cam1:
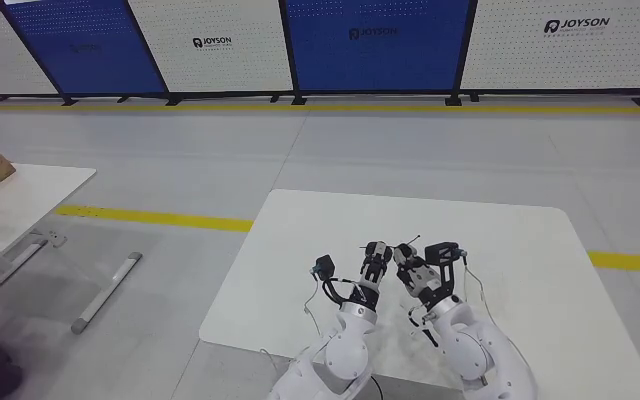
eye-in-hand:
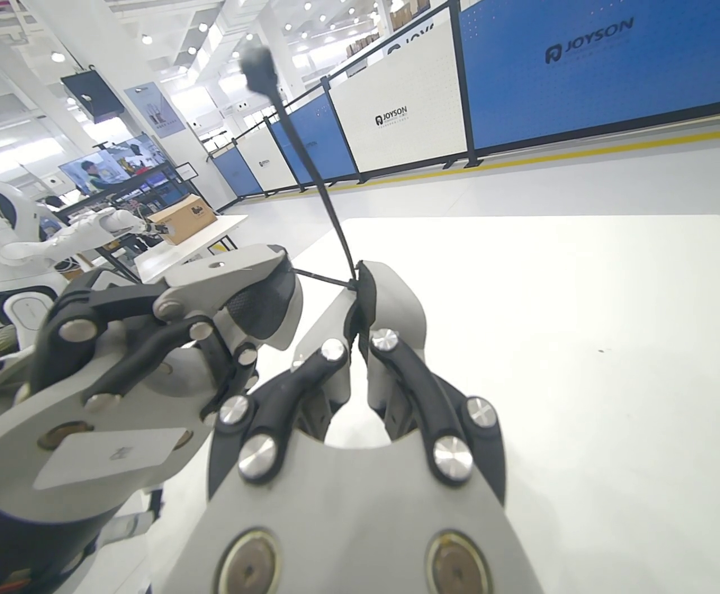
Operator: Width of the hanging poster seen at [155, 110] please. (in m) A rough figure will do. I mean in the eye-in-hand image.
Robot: around 0.5m
